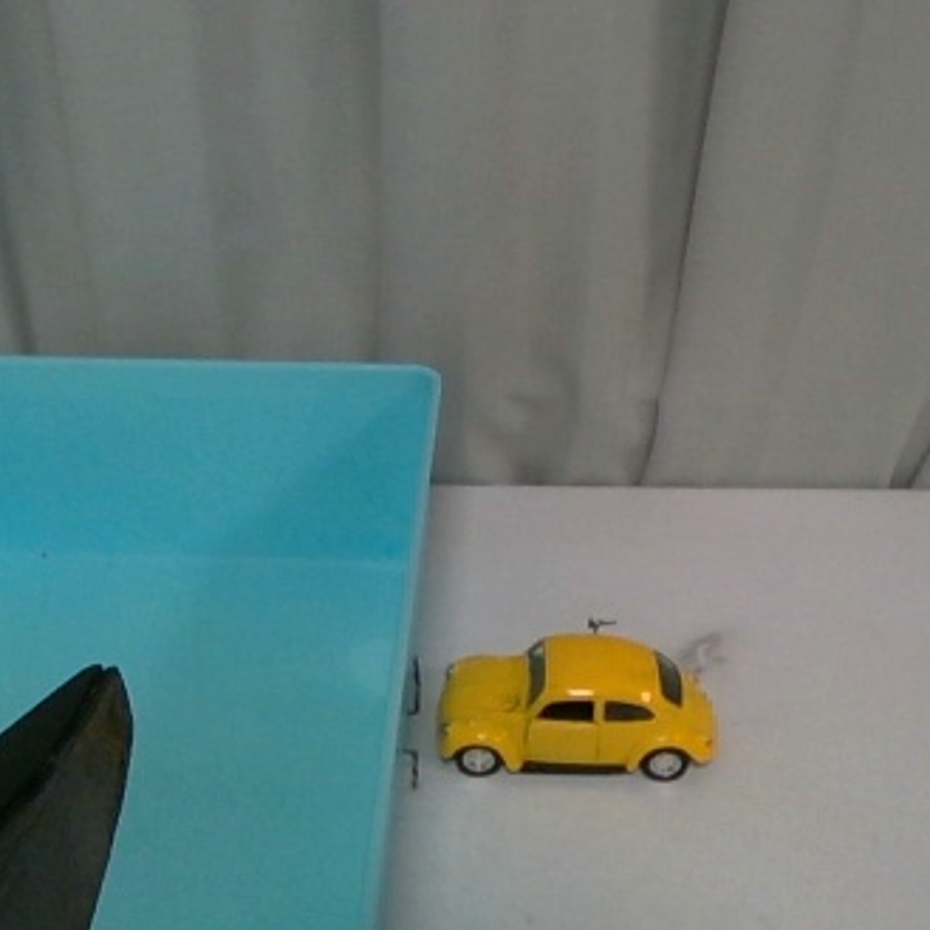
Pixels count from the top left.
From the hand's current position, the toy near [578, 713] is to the right.
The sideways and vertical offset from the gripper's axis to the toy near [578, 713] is 3.4 centimetres right and 22.4 centimetres down.
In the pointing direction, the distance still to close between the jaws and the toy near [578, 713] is 23.0 centimetres.
